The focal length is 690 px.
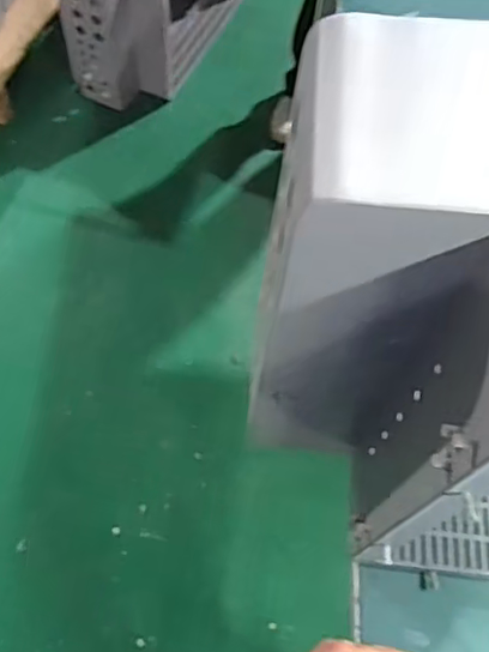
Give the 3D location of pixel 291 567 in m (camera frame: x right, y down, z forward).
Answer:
(0.081, 0.428, 1.259)

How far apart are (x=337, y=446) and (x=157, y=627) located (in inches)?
30.07

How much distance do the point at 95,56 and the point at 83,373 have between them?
717 mm

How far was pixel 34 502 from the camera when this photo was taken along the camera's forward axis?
4.174 feet

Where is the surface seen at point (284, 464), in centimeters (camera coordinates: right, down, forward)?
(7.2, 25.5, 130.3)

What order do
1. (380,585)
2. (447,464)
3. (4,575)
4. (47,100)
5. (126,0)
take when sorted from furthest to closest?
1. (47,100)
2. (126,0)
3. (4,575)
4. (380,585)
5. (447,464)

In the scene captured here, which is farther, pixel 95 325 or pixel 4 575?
pixel 95 325

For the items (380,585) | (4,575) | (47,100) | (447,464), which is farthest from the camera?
(47,100)

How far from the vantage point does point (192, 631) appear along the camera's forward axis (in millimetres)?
1212

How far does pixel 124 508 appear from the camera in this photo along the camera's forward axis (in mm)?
1288

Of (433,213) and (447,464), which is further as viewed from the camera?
(447,464)

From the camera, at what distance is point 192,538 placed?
4.153 ft

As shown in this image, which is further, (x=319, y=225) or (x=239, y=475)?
(x=239, y=475)

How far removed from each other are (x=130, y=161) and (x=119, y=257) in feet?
0.802

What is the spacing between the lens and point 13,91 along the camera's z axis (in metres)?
1.598

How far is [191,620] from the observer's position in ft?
3.998

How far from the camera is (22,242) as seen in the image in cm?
149.6

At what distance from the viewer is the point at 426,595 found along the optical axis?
58.7cm

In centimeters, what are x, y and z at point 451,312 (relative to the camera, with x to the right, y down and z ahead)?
(10.4, -0.7, 36.4)

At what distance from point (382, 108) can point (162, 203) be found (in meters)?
1.282

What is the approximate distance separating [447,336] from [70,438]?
3.539ft

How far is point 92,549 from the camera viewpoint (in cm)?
125.4

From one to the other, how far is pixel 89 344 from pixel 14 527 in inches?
15.21
